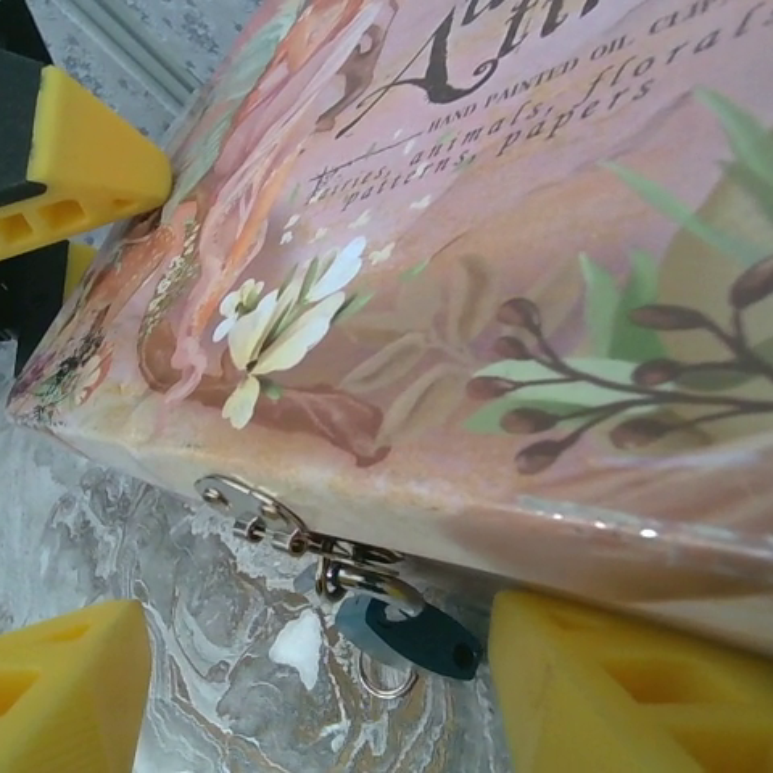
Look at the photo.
* **end effector tip to the metal hasp at column 261, row 512 distance (centimeters):** 1.9
* **fingers-to-tiny blue-bodied padlock at column 414, row 636 vertical offset, tool frame (centimeters):** down: 2.3
* **gripper lateral delta to the tiny blue-bodied padlock at column 414, row 636 (centimeters):** right: 1.9
* **the tiny blue-bodied padlock at column 414, row 636 forward offset from the jaw tips along the gripper's pointing direction (centimeters):** 1.9
